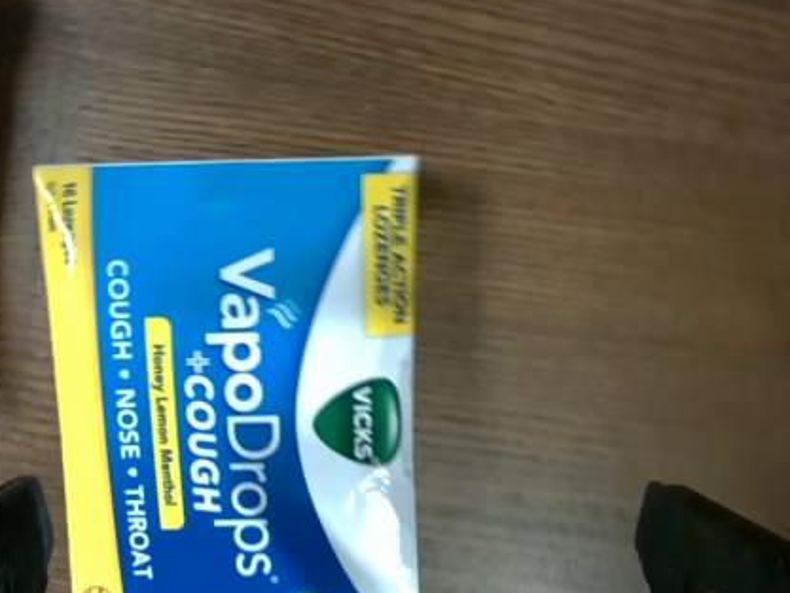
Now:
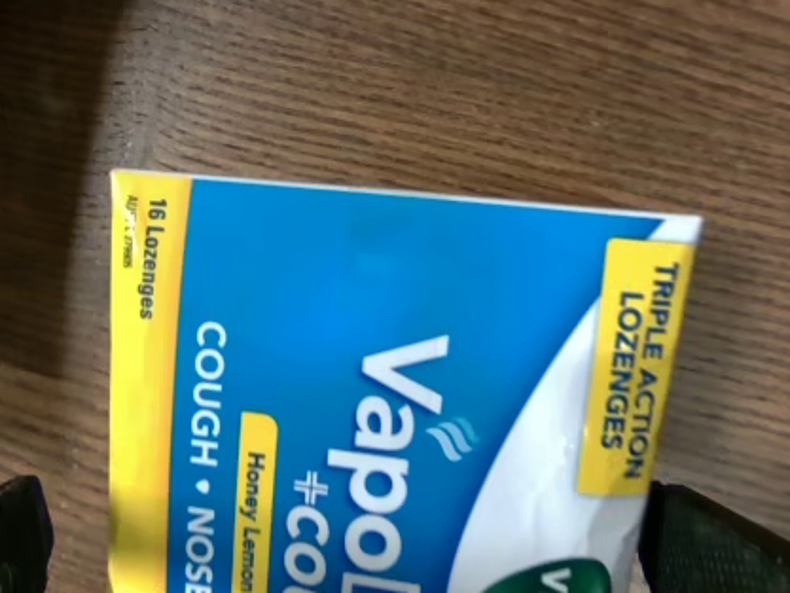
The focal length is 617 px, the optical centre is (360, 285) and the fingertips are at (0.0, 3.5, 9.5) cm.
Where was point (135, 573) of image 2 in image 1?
[83, 446]
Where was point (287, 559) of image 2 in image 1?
[188, 415]
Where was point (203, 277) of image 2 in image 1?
[107, 230]
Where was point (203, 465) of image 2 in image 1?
[123, 359]
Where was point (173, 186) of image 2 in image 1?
[79, 173]
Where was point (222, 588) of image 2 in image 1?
[147, 444]
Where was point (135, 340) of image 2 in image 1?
[63, 280]
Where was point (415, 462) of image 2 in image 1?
[263, 333]
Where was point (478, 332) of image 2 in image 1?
[288, 242]
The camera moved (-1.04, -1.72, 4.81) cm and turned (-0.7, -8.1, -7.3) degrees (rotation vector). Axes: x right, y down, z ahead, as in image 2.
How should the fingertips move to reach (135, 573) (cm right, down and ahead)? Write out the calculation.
Same point in image 1: (83, 446)
Lens distortion: small
Without the rotation = (83, 446) rotated by (0.7, 8.1, 7.3) degrees = (166, 401)
Shift in y = 401 - 573 = -172 px
Pixels from centre = 401 - 285 = 116 px
Depth = (focal length · move down - pixels from centre · move ahead) / shift = (617 · (-1.72) - 116 · 4.81) / (-172) = (-1061.24 - 557.96) / (-172) = -1619.2 / (-172) = 9.4 cm
Right of the camera = (x - centre x) · depth / focal length = (135 - 360) · 9.4 / 617 = -3.4 cm
Down from the camera = (y - centre y) · depth / focal length = (573 - 285) · 9.4 / 617 = 4.4 cm
Offset = (right, down, depth) - fingertips = (-3.4, 4.4, 9.4) - (0.0, 3.5, 9.5) = (-3.4, 0.9, -0.1) cm
Would the fingertips close on that exact spot? maybe
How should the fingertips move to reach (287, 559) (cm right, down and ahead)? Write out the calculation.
Same point in image 1: (188, 415)
Lens distortion: small
Without the rotation = (188, 415) rotated by (0.7, 8.1, 7.3) degrees = (265, 387)
Shift in y = 387 - 559 = -172 px
Pixels from centre = 387 - 285 = 102 px
Depth = (focal length · move down - pixels from centre · move ahead) / shift = (617 · (-1.72) - 102 · 4.81) / (-172) = (-1061.24 - 490.62) / (-172) = -1551.86 / (-172) = 9.0 cm
Right of the camera = (x - centre x) · depth / focal length = (287 - 360) · 9.0 / 617 = -1.1 cm
Down from the camera = (y - centre y) · depth / focal length = (559 - 285) · 9.0 / 617 = 4.0 cm
Offset = (right, down, depth) - fingertips = (-1.1, 4.0, 9.0) - (0.0, 3.5, 9.5) = (-1.1, 0.5, -0.5) cm
Would the fingertips close on that exact spot? yes
